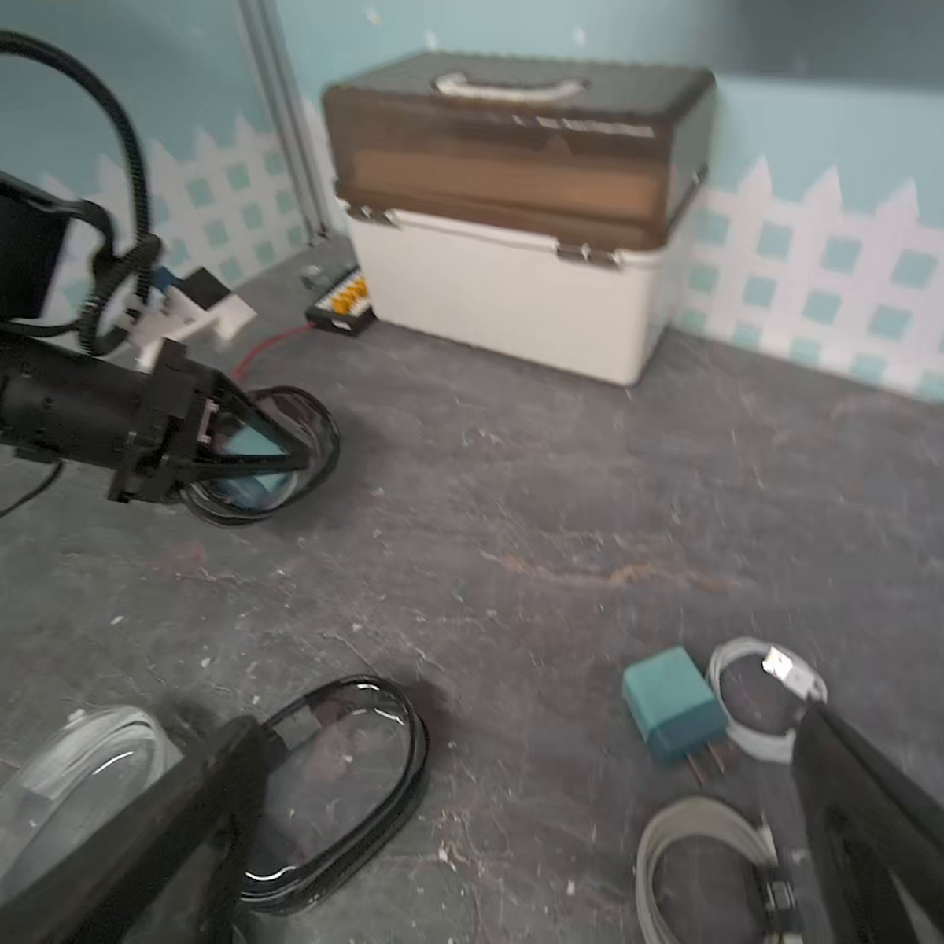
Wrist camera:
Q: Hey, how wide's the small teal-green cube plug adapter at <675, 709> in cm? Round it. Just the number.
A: 5
